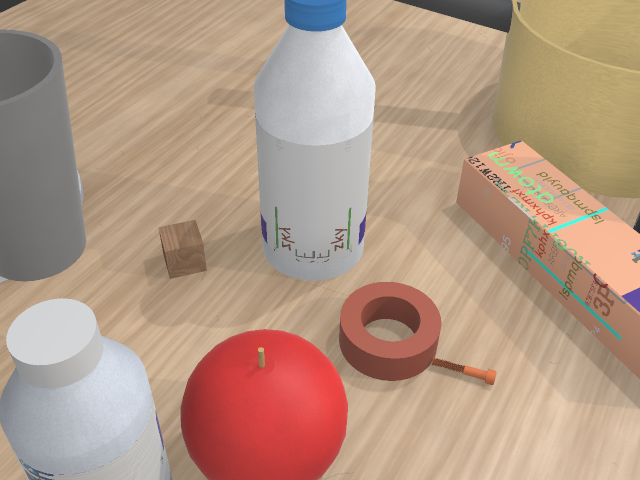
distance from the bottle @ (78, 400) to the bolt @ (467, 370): 8.1 inches
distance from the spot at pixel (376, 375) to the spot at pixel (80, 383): 6.8 inches
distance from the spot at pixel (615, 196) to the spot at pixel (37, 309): 15.4 inches
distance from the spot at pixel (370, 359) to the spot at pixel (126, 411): 5.8 inches
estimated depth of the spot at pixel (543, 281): 17.0 inches
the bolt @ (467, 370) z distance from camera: 15.0 inches
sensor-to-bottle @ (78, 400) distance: 10.0 inches
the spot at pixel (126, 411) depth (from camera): 10.4 inches
